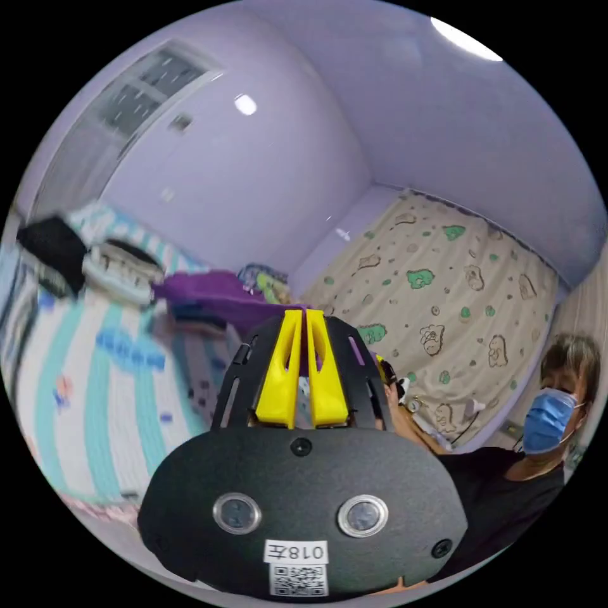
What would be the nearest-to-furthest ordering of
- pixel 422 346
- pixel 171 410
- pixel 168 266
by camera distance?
pixel 171 410 → pixel 168 266 → pixel 422 346

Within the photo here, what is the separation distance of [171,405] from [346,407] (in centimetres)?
58.1

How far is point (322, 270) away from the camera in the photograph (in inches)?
86.67

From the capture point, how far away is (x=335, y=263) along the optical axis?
2113 millimetres

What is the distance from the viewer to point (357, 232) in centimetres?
215.4

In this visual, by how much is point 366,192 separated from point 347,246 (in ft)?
3.70

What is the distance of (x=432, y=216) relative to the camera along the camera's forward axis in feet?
5.38

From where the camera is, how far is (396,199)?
1.98 meters

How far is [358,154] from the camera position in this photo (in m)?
1.83

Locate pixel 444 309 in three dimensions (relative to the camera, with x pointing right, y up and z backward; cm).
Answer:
(121.9, -0.1, -128.8)

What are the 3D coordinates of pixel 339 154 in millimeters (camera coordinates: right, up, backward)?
(414, 1952, -1728)

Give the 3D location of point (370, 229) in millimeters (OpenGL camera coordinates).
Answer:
(803, 993, -2010)

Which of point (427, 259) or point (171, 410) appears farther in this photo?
point (427, 259)

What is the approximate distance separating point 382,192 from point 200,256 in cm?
260.4

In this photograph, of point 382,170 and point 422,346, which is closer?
point 422,346

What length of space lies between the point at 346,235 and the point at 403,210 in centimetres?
83.6

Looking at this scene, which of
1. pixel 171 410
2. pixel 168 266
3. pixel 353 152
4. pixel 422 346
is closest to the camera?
pixel 171 410

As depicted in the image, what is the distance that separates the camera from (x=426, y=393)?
1.15 metres

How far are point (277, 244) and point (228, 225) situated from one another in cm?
65.3

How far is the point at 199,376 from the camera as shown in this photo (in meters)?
0.59

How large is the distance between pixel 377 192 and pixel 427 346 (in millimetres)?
2307

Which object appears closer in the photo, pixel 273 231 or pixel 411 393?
pixel 411 393

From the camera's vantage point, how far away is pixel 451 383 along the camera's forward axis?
1.08m
